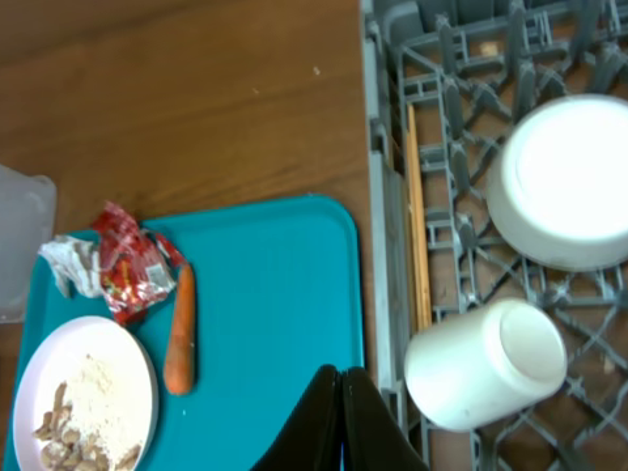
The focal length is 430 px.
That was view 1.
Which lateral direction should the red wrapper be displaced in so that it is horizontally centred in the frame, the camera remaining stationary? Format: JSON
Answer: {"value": "right"}
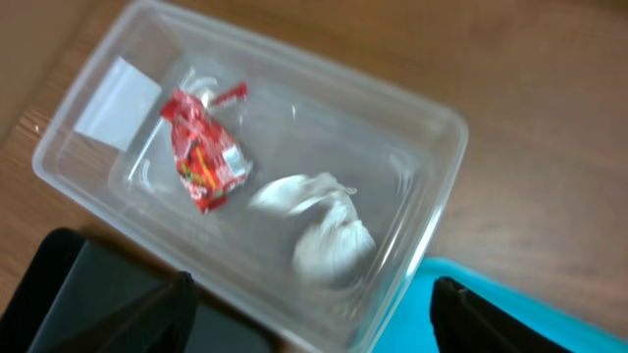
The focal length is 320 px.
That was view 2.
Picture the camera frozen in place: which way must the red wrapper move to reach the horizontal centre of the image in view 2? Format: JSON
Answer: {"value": "right"}
